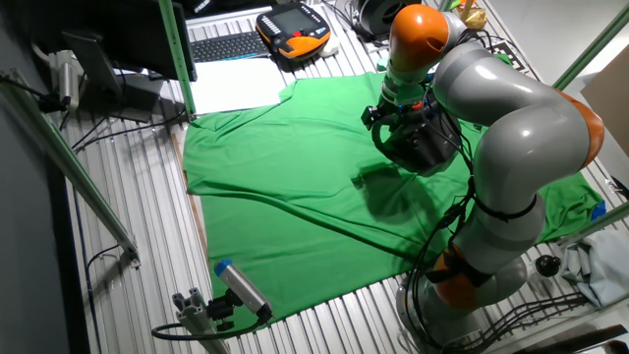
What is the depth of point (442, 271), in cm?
96.1
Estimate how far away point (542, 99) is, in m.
0.77
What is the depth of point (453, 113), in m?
0.88
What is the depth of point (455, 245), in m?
0.94
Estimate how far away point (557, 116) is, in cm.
71.6
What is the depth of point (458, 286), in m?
0.94
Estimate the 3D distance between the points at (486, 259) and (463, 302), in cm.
12.6
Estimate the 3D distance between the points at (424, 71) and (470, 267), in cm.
46.0
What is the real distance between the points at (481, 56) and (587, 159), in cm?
26.4
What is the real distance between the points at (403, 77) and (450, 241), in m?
0.40
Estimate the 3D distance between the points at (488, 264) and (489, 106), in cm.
31.0
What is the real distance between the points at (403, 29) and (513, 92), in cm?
28.6
